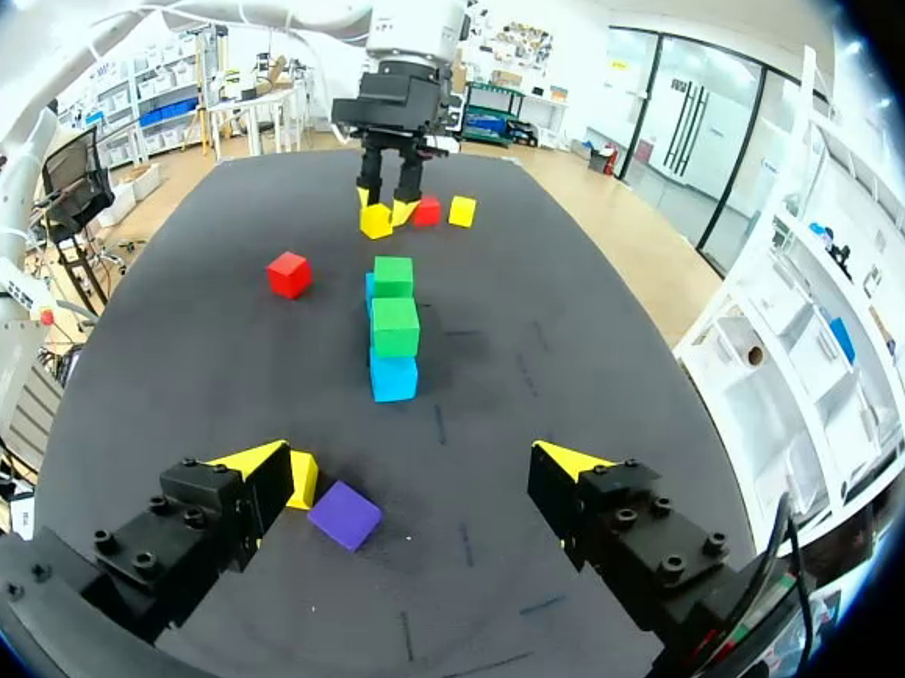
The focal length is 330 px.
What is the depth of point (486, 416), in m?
0.241
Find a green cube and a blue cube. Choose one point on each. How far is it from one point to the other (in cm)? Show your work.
Green cube: at (393, 314), depth ≈ 21.9 cm
Blue cube: at (393, 374), depth ≈ 22.3 cm
Difference in the image plane ≈ 4.0 cm
Depth difference = 22.3 - 21.9 = 0.4 cm
Total distance = √(difference in the image plane² + depth difference²) = √(4.0² + 0.4²) = 4.0 cm
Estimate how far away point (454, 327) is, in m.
0.300
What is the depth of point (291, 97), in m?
2.276
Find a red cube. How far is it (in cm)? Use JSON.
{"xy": [289, 272], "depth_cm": 28.2}
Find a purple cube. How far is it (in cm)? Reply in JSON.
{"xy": [344, 514], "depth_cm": 15.4}
